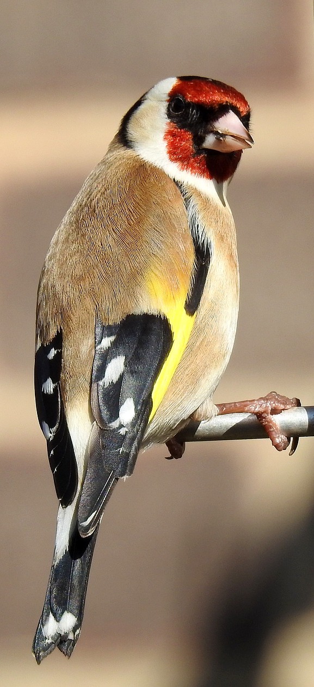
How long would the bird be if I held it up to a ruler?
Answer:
12 centimetres or so.
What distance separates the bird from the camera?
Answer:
About 24 centimetres.
